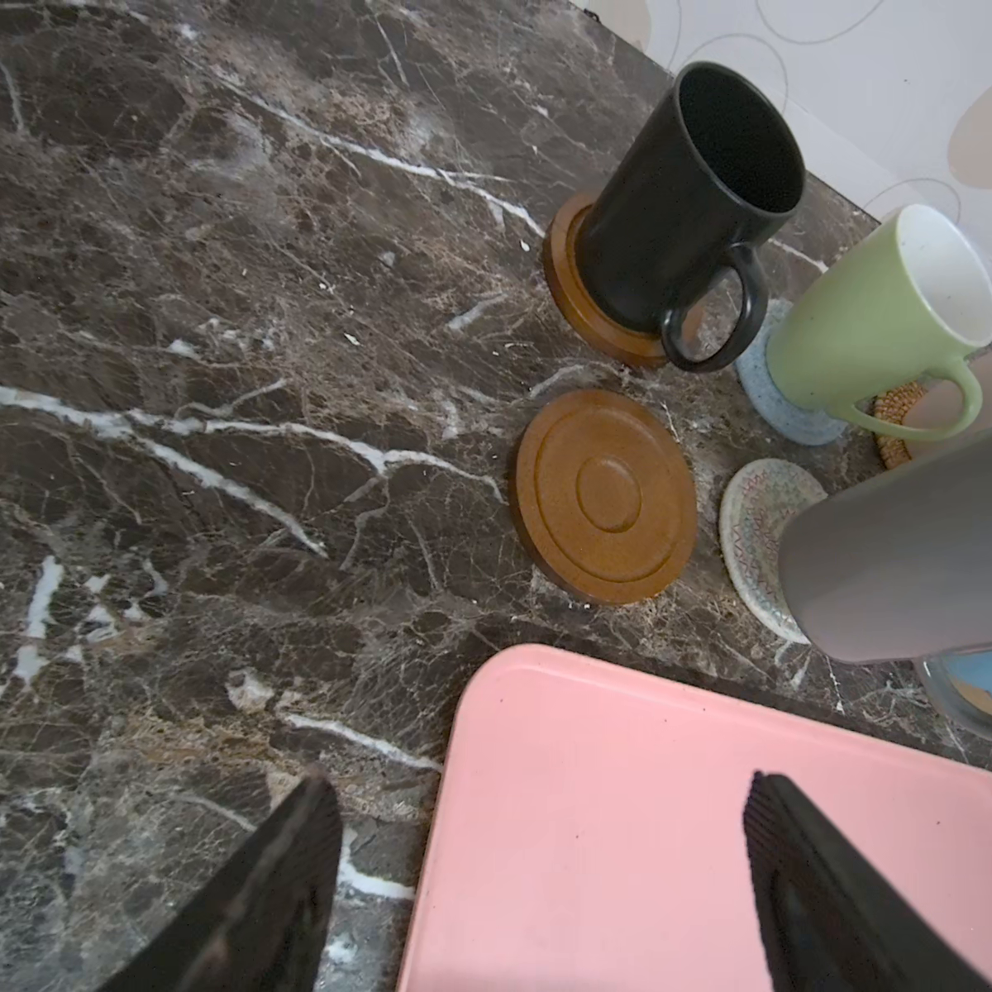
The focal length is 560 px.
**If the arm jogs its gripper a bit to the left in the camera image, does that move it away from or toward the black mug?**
away from

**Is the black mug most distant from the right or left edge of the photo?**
left

